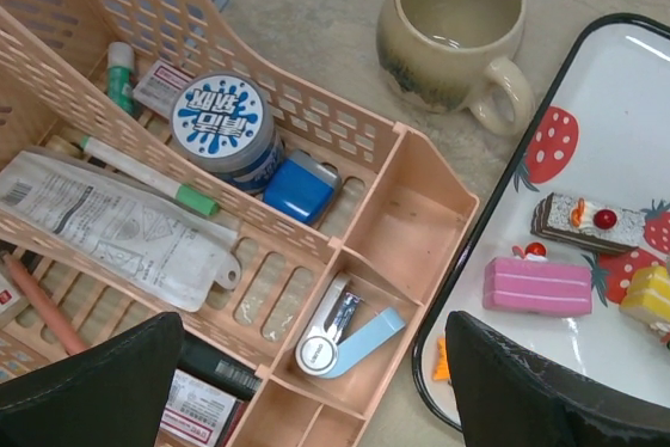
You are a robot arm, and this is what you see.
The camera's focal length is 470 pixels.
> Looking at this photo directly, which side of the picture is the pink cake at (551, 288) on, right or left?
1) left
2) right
2)
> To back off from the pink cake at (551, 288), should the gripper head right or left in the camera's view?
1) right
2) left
2)
